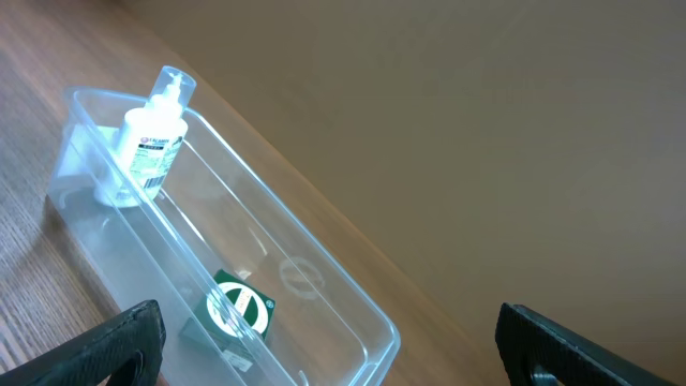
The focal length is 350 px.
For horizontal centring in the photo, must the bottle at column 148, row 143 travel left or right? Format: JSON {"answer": "right"}
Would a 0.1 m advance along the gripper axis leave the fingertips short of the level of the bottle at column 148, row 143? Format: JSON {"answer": true}
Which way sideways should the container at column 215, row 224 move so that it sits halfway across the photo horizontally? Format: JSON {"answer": "right"}
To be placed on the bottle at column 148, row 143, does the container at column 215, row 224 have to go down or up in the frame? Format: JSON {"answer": "up"}
